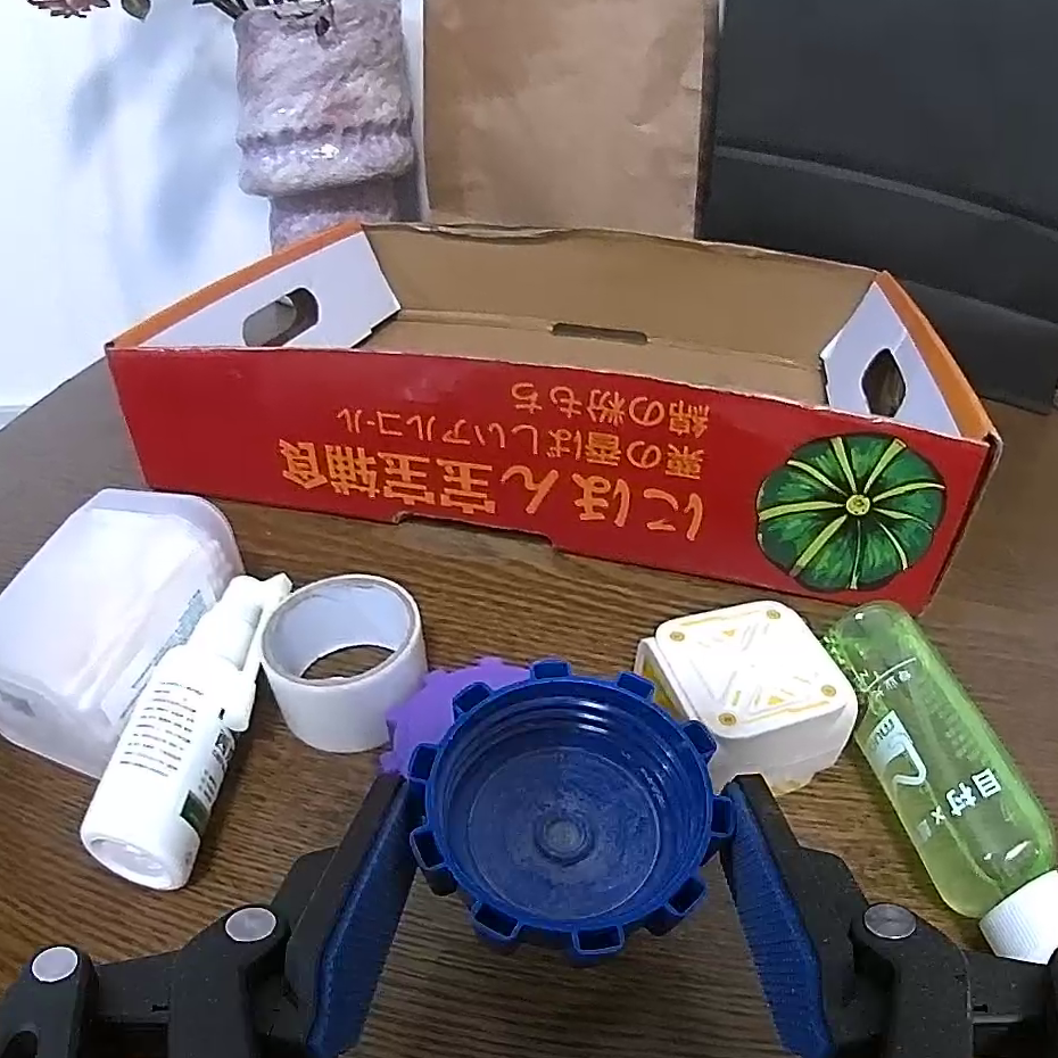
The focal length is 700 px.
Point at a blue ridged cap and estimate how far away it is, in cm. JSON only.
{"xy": [570, 811], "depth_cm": 11.6}
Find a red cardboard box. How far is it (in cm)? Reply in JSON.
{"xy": [646, 401], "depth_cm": 19.1}
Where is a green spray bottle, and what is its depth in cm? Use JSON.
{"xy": [963, 801], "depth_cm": 13.4}
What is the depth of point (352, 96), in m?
0.355
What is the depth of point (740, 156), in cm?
34.0
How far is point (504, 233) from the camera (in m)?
0.373
